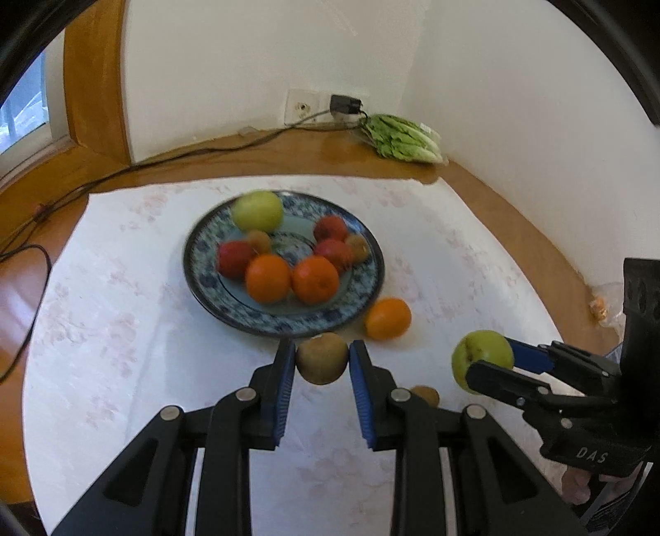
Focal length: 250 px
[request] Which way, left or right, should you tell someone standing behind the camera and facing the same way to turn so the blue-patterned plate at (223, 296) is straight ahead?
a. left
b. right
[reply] a. left
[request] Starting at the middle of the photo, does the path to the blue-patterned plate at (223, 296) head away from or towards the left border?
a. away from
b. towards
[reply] b. towards
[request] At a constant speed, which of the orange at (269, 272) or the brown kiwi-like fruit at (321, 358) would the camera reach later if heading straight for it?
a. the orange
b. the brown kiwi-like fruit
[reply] a. the orange
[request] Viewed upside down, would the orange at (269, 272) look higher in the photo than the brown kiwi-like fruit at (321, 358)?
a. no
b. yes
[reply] a. no
